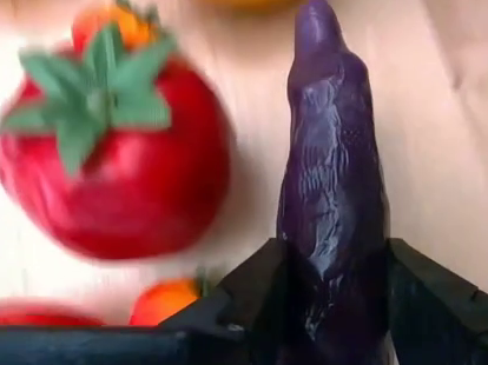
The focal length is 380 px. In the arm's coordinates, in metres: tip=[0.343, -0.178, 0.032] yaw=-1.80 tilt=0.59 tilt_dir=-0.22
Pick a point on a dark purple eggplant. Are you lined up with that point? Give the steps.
Dark purple eggplant: at (335, 358)
Going straight down, the gripper lands at: (328, 259)
Error right in the image: about -0.001 m
Error up in the image: about -0.024 m
Image right, in the arm's axes = (cos(yaw), sin(yaw)) = (cos(-1.80), sin(-1.80)) = (-0.227, -0.974)
Image up, in the arm's axes = (-sin(yaw), cos(yaw)) = (0.974, -0.227)
Move = error right * image right + error up * image up = -0.001 * (-0.227, -0.974) + (-0.024) * (0.974, -0.227) = (-0.023, 0.006) m
Goal = tip + move = (0.343, -0.178) + (-0.023, 0.006) = (0.320, -0.172) m
Distance to move = sqrt((-0.023)^2 + 0.006^2) = 0.024 m
Lined up (within 0.02 m)? 0.024 >= 0.02, so no
